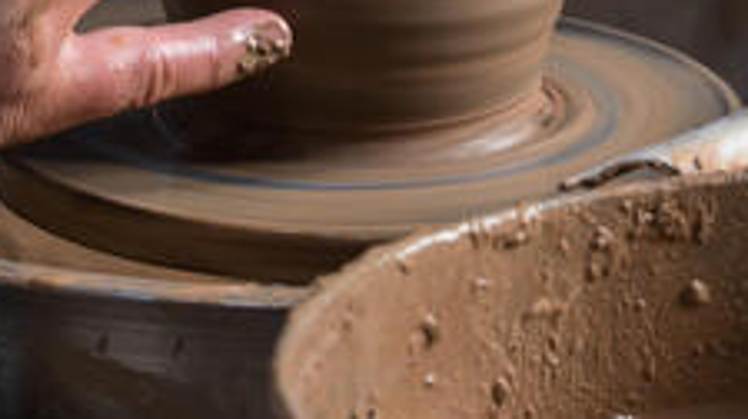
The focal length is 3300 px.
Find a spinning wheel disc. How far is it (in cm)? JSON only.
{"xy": [350, 187], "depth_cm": 103.8}
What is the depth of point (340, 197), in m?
1.032
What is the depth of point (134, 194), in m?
1.039
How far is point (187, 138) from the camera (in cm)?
107.4
